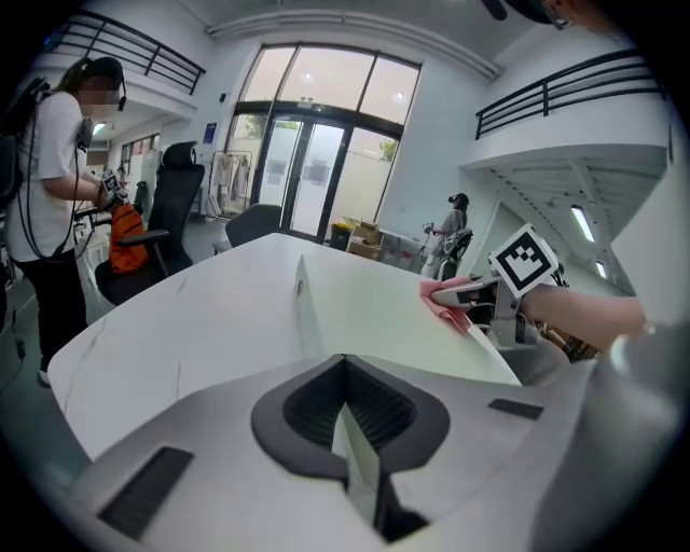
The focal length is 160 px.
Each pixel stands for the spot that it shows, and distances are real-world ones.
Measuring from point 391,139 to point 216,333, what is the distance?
3656mm

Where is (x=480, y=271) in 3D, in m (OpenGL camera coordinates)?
(3.259, 0.111, -3.197)

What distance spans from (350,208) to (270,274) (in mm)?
3061

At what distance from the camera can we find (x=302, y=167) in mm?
2734

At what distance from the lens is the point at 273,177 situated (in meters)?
2.815

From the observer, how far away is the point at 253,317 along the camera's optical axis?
209 mm

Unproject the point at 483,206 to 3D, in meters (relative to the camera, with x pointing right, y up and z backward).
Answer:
(2.861, 1.415, -2.558)

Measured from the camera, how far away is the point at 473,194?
2493 mm

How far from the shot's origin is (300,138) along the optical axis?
8.184 feet

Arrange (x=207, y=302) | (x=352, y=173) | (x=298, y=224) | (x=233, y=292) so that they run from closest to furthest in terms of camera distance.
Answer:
(x=207, y=302) < (x=233, y=292) < (x=352, y=173) < (x=298, y=224)

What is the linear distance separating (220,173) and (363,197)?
2881mm

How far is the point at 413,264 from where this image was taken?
262.9 cm

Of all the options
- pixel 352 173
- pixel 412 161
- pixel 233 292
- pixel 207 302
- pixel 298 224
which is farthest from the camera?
pixel 298 224

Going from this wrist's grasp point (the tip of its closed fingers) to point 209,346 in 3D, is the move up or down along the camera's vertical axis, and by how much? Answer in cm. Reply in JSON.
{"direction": "down", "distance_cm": 2.7}

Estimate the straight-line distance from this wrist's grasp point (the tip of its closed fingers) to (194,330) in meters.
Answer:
0.196

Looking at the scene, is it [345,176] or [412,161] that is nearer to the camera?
[412,161]

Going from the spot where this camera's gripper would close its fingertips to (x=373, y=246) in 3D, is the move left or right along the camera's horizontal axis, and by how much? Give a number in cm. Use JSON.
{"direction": "right", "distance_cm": 46.3}

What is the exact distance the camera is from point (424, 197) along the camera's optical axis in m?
2.640

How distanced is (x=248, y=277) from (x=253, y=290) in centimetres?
4.7

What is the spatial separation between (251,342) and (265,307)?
69 millimetres

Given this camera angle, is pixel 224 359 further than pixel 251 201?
No

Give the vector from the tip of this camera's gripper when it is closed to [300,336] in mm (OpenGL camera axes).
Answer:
(-65, -28, -96)

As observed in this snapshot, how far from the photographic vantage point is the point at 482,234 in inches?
109.95

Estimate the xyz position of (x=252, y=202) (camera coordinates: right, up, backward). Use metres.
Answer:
(-1.867, 1.533, -2.966)

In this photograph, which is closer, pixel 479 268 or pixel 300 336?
pixel 300 336

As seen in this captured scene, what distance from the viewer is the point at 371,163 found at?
105.78 inches

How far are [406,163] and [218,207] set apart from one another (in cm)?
384.6
